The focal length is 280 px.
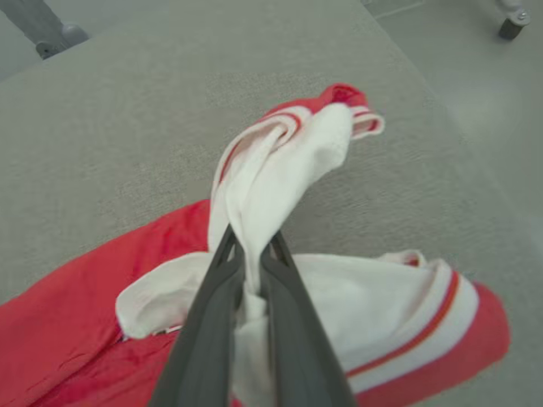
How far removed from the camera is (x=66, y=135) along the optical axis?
24.4cm

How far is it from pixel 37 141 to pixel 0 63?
1.634ft

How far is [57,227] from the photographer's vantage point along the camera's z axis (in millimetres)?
212

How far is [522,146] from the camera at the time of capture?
0.638m

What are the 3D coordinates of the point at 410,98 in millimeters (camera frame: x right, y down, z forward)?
(121, -92, 254)

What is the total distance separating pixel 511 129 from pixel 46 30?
1.004 metres

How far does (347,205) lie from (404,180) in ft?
0.164

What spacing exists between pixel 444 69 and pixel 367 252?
28.51 inches

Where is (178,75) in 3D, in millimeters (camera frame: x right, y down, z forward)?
(-92, -127, 266)

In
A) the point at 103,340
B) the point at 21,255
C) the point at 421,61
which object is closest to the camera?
the point at 103,340

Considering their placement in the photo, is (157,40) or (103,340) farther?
(157,40)

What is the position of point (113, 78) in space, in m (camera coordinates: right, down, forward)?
(-0.164, -0.130, 0.269)

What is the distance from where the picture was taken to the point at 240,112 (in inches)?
9.71

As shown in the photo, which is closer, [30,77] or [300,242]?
[300,242]

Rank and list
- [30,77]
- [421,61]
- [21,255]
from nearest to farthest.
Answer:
[21,255]
[30,77]
[421,61]

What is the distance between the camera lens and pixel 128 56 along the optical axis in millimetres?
281

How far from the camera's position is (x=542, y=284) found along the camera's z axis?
0.207 metres

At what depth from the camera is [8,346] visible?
163 millimetres

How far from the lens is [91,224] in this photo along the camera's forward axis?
0.212 metres

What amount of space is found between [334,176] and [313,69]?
112mm

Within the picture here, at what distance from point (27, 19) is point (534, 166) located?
3.468ft

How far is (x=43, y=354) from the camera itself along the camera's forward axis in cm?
16.3
